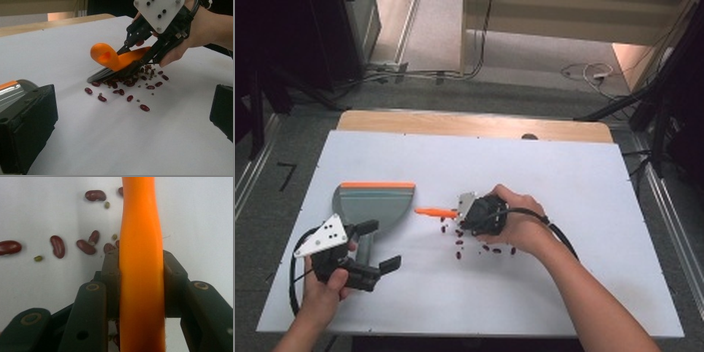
Operator: Which has more distance from the camera: the spot at pixel (212, 190) or the handle at (140, 232)?
Robot: the spot at pixel (212, 190)
Operator: Which has more distance from the camera: the spot at pixel (183, 274) or the spot at pixel (225, 331)?
Robot: the spot at pixel (183, 274)
Operator: Which has more distance from the camera: the spot at pixel (173, 209) or the spot at pixel (159, 281)?
Robot: the spot at pixel (173, 209)
Operator: how far away is the spot at pixel (142, 211) from the camera in this shot
Measure in inches.
Robot: 2.8 inches
